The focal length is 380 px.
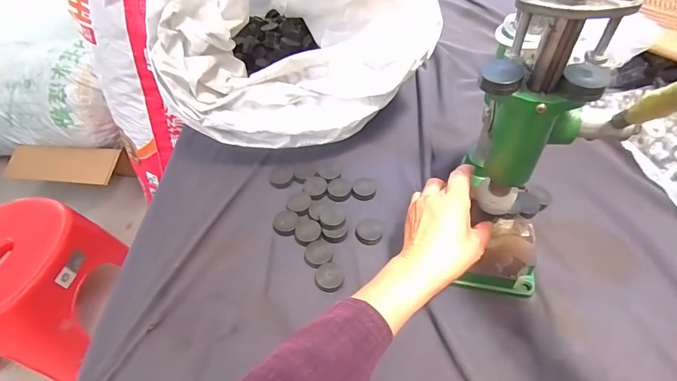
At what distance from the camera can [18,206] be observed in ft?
2.625

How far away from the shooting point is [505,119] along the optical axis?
1.071 ft

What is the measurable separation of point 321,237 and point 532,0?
1.075ft

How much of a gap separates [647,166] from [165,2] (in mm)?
664

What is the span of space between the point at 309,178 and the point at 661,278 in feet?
1.449

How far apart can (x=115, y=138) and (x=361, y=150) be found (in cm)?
94.6

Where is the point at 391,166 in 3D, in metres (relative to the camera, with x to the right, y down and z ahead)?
(0.077, -0.035, 0.550)

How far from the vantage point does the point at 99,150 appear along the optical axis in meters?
1.190

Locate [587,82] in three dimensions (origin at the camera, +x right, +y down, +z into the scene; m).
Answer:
(0.188, -0.082, 0.285)

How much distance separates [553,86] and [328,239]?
292mm

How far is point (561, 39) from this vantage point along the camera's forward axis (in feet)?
0.864

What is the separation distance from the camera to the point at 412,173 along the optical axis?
0.540m

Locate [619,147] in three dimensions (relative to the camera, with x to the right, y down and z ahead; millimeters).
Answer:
(399, -62, 535)

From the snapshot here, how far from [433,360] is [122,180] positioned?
1192 mm

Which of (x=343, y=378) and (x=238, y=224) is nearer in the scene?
(x=343, y=378)

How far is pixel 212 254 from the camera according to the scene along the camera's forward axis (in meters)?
0.474

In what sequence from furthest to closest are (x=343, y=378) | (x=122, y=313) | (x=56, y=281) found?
(x=56, y=281), (x=122, y=313), (x=343, y=378)

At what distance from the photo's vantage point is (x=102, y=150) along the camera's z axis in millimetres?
1188

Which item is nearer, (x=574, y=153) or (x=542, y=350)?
(x=542, y=350)

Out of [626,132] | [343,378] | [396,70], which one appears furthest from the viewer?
[396,70]

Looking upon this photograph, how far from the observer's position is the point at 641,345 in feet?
1.263

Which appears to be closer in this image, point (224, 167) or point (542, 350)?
point (542, 350)

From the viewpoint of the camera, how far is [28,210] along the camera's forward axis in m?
0.800
